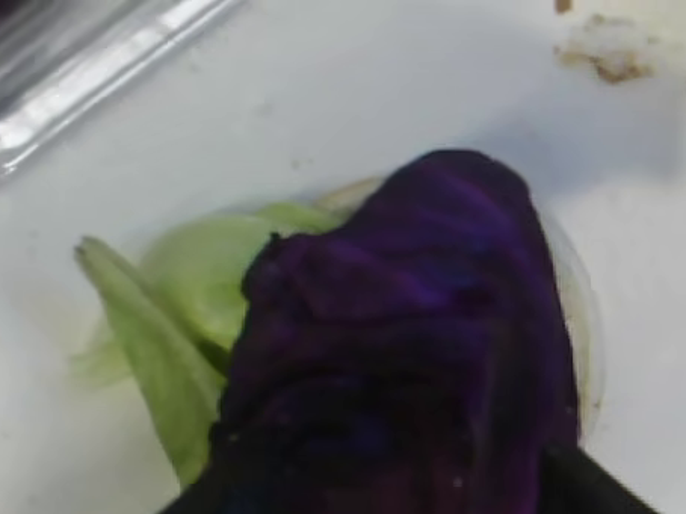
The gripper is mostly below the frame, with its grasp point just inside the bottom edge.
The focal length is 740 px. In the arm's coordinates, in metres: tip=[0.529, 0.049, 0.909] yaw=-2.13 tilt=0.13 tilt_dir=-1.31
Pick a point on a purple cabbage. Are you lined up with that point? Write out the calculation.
Purple cabbage: at (402, 502)
Spot straight below the gripper: (405, 499)
Error right in the image ≈ -0.001 m
Error up in the image ≈ 0.001 m
Image right, in the arm's axes = (cos(yaw), sin(yaw)) = (cos(-2.13), sin(-2.13)) = (-0.531, -0.848)
Image up, in the arm's axes = (-sin(yaw), cos(yaw)) = (0.848, -0.531)
Move = error right × image right + error up × image up = -0.001 × (-0.531, -0.848) + 0.001 × (0.848, -0.531) = (0.001, 0.000) m
New position = tip + move = (0.529, 0.049) + (0.001, 0.000) = (0.530, 0.049) m
Length of the move = √(0.001² + 0.000²) = 0.001 m
Lined up (within 0.02 m)? 0.001 < 0.02, so yes
